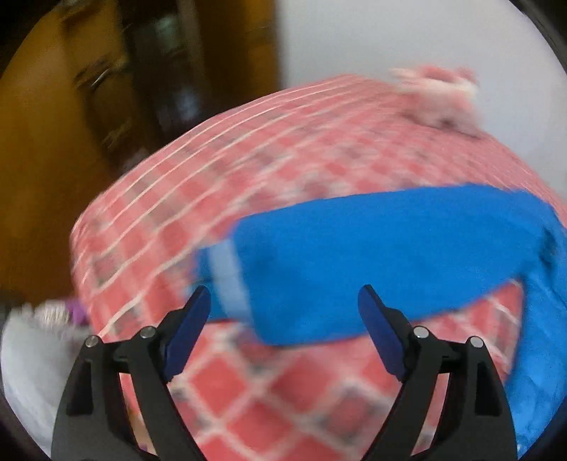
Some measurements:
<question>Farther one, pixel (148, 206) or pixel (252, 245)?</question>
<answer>pixel (148, 206)</answer>
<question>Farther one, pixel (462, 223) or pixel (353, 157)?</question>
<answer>pixel (353, 157)</answer>
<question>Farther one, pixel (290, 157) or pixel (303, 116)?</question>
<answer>pixel (303, 116)</answer>
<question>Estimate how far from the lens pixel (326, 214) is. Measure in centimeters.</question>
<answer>21.0</answer>
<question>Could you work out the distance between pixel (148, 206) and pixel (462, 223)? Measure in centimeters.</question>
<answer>41.2</answer>
